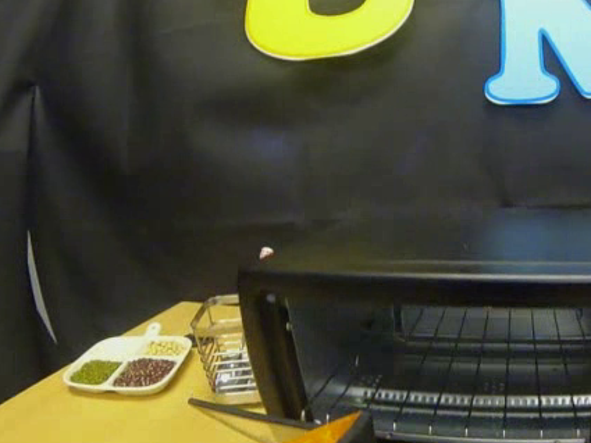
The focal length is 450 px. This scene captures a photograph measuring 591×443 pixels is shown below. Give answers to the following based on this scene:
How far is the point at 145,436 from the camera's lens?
0.33 m

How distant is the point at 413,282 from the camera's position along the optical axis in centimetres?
19.6

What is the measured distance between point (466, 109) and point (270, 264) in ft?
1.60

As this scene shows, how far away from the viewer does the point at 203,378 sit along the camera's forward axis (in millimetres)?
431

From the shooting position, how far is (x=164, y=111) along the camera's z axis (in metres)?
0.76

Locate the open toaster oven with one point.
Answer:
[526, 340]

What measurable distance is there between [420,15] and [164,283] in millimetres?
672

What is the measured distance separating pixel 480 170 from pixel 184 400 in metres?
0.52

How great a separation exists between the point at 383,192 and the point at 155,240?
432mm

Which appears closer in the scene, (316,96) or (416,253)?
(416,253)

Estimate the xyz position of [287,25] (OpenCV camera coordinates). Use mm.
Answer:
(-45, -357, 672)

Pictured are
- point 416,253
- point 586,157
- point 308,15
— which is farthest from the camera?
point 308,15

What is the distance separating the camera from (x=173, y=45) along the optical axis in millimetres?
749

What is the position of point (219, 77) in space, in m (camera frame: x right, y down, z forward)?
(-0.151, -0.269, 0.719)

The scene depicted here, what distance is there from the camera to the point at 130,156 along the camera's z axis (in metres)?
0.80

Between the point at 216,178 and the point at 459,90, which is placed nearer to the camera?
the point at 459,90

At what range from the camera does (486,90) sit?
0.59 m

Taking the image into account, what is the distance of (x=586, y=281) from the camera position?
16.1 centimetres
